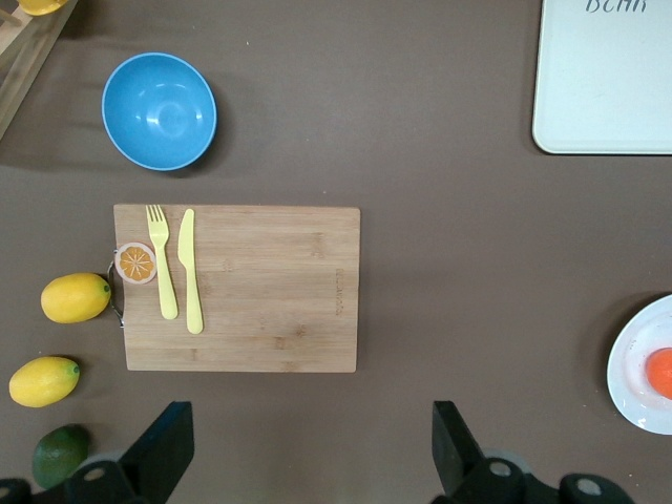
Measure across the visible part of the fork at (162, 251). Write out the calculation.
Real size ≈ 15.7 cm
Edges: (155, 205), (172, 318)
Size in pixels = √((172 − 155)² + (318 − 205)²) = 114 px
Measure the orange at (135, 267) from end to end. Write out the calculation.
Real size ≈ 5.6 cm
Edges: (135, 243), (135, 284)
Size in pixels = 284 − 243 = 41 px
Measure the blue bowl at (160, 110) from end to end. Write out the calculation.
Real size ≈ 13.6 cm
Edges: (159, 53), (159, 169)
Size in pixels = 169 − 53 = 116 px
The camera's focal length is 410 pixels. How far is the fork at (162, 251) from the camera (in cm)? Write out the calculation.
Distance = focal length × real size / size in pixels = 410 × 15.7 / 114 = 56.5 cm
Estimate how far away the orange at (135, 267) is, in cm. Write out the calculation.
Distance = focal length × real size / size in pixels = 410 × 5.6 / 41 = 56.0 cm
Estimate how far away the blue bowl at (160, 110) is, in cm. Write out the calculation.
Distance = focal length × real size / size in pixels = 410 × 13.6 / 116 = 48.1 cm
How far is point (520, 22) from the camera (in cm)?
52.6
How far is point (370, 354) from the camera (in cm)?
59.8
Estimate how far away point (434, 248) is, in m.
0.574
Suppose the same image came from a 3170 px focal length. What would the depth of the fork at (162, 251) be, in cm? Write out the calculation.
Distance = focal length × real size / size in pixels = 3170 × 15.7 / 114 = 436.6 cm
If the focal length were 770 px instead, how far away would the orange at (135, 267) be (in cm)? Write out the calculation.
Distance = focal length × real size / size in pixels = 770 × 5.6 / 41 = 105.2 cm
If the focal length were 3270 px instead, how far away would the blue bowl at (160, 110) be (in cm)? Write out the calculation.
Distance = focal length × real size / size in pixels = 3270 × 13.6 / 116 = 383.4 cm
